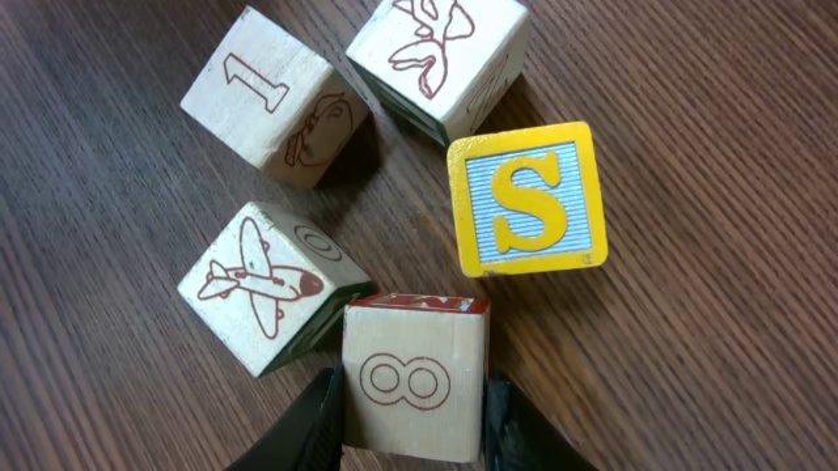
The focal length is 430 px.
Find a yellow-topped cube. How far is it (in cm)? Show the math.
Pixel: (521, 172)
Opposite edges: (455, 211), (600, 192)
Span in pixels = √((600 − 455)² + (211 − 192)²) = 146 px
Actual span ≈ 2.9 cm
Depth = focal length × actual span ÷ span in pixels = 430 × 2.9 ÷ 146 = 8.5 cm
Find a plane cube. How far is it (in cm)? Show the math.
Pixel: (269, 287)
Opposite edges: (218, 338), (322, 234)
Span in pixels = √((322 − 218)² + (338 − 234)²) = 147 px
Actual span ≈ 3.6 cm
Depth = focal length × actual span ÷ span in pixels = 430 × 3.6 ÷ 147 = 10.5 cm
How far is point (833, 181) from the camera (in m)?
0.104
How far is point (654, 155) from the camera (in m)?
0.112
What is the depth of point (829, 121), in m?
0.105
